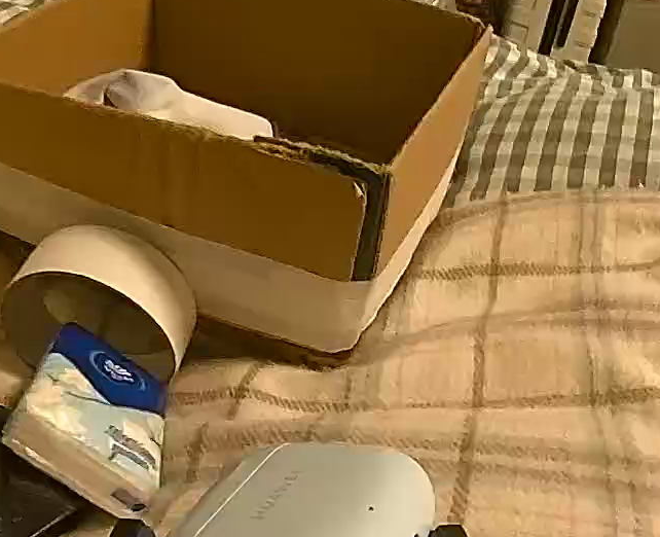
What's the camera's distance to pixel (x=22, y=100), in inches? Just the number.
9.1
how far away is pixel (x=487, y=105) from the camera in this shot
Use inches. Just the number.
16.6
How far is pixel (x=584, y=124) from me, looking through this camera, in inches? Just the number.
14.6
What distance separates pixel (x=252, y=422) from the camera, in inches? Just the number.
8.8
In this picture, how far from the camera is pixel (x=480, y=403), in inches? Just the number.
8.7
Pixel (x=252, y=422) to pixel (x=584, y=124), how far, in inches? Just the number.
11.0
